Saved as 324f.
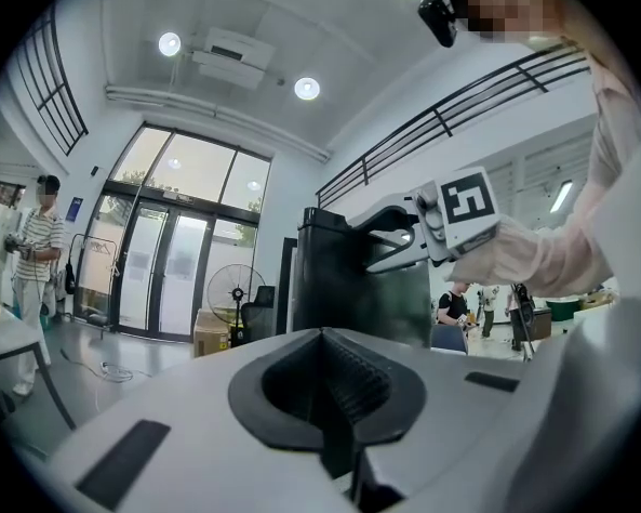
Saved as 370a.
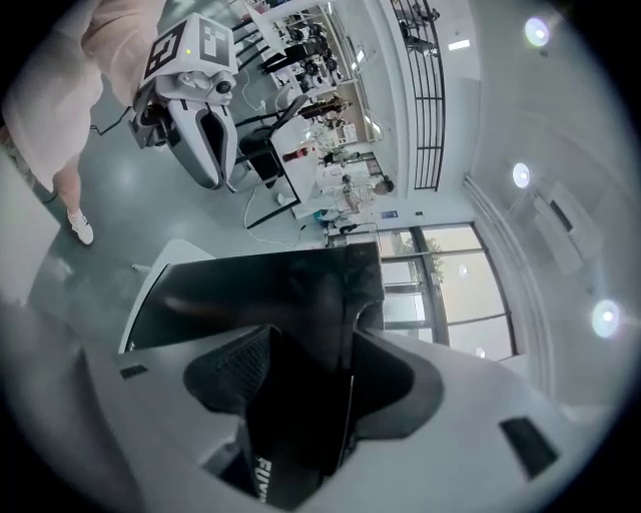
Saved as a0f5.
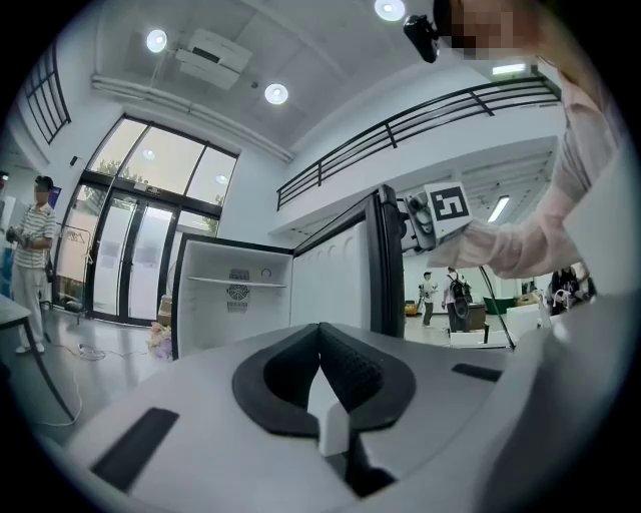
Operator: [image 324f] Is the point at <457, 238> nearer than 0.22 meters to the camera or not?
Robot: yes
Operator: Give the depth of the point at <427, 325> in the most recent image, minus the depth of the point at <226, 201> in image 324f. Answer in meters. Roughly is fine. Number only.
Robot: 0.6
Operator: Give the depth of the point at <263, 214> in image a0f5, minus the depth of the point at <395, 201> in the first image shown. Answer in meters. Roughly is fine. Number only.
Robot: 3.7
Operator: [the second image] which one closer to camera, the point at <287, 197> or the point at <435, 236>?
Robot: point at <287, 197>
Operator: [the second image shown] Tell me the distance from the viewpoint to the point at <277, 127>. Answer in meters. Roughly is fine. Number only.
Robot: 0.9
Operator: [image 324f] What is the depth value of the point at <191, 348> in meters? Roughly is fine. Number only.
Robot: 2.3
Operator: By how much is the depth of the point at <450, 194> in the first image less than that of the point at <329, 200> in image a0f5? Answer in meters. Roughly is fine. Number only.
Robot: 2.4
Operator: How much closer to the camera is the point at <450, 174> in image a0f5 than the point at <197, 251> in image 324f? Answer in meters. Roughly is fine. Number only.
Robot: 1.1
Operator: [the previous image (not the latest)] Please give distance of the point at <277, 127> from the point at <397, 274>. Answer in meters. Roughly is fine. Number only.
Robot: 3.7
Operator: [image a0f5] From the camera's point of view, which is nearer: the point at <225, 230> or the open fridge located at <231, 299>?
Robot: open fridge located at <231, 299>
